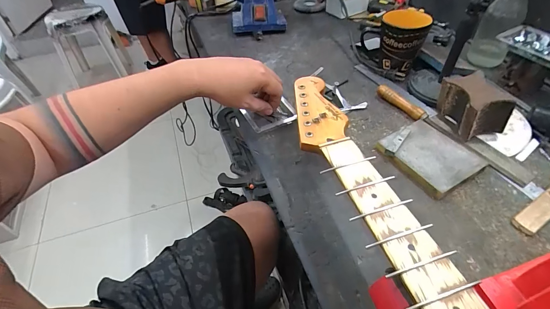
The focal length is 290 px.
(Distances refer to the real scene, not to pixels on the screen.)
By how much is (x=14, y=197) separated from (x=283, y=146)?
0.338 m

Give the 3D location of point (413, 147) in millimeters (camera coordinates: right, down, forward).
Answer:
(207, -10, 439)

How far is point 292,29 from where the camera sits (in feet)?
2.478

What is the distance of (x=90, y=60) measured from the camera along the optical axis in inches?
86.05

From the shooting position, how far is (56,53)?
2.256 meters

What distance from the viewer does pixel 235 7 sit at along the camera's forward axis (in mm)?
845

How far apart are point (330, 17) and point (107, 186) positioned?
1.339m

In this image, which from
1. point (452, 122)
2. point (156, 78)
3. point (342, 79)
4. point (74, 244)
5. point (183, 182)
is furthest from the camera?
point (183, 182)

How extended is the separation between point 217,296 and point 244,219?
0.545 ft

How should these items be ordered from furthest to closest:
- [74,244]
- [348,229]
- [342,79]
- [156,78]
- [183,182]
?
[183,182], [74,244], [342,79], [156,78], [348,229]

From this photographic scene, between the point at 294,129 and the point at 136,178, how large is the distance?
4.148 feet

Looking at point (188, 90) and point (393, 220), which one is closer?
point (393, 220)

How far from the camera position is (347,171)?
1.073ft

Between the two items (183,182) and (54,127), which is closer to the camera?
(54,127)

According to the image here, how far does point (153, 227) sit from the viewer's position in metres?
1.273

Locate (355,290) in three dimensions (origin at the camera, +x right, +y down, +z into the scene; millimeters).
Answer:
(88, 149, 321)

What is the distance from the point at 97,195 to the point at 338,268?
150.1 centimetres

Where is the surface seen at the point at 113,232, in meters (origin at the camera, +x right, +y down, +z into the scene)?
(-0.694, 0.334, 1.259)

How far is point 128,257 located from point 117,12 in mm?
1468

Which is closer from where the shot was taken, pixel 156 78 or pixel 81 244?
pixel 156 78

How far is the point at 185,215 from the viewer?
50.77 inches

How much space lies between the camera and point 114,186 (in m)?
1.506

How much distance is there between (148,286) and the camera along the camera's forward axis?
0.484 m
